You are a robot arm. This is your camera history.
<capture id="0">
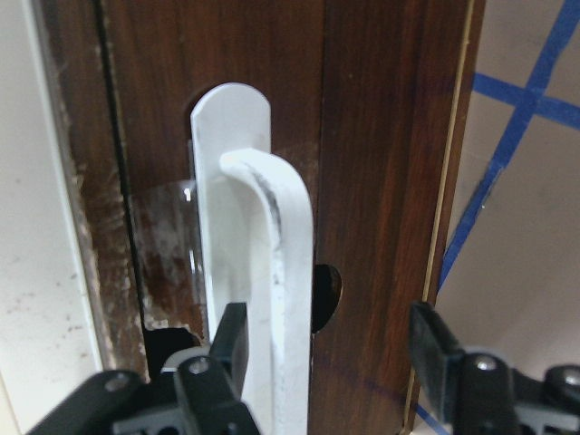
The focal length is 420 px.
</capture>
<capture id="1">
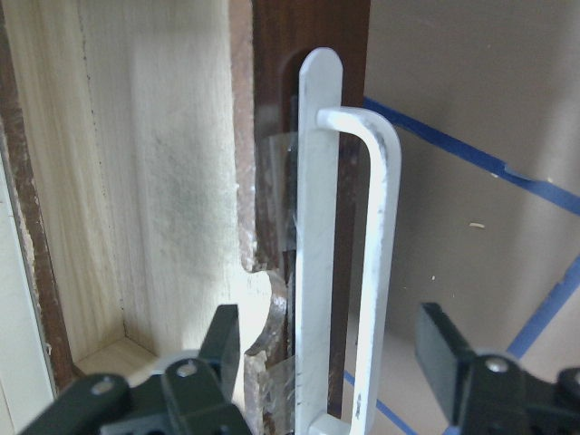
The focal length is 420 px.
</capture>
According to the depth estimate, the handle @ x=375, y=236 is 15.9 cm from the camera.
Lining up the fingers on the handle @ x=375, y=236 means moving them 1.8 cm to the right and 3.0 cm up.
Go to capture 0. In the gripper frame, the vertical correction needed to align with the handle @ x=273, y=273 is 2.7 cm up.
